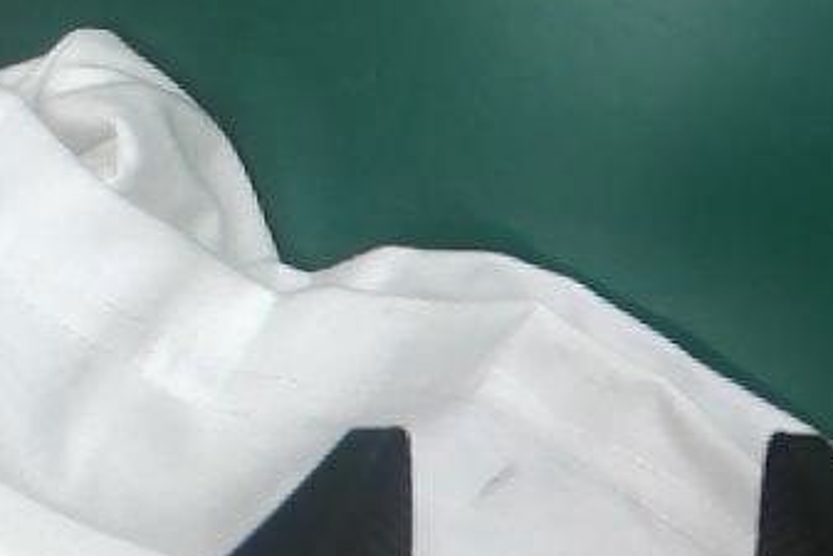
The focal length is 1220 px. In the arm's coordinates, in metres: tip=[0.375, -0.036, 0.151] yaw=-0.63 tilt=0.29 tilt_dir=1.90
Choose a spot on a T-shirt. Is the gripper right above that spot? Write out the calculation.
T-shirt: pixel (156, 379)
Where the gripper would land: (693, 310)
Error right in the image ≈ -0.091 m
Error up in the image ≈ -0.018 m
Image right, in the arm's axes = (cos(yaw), sin(yaw)) = (cos(-0.63), sin(-0.63)) = (0.808, -0.589)
Image up, in the arm's axes = (-sin(yaw), cos(yaw)) = (0.589, 0.808)
Move = error right × image right + error up × image up = -0.091 × (0.808, -0.589) + (-0.018) × (0.589, 0.808) = (-0.084, 0.039) m
New position = tip + move = (0.375, -0.036) + (-0.084, 0.039) = (0.291, 0.003) m
Length of the move = √((-0.084)² + 0.039²) = 0.093 m
Lined up (within 0.02 m)? 0.093 ≥ 0.02, so no
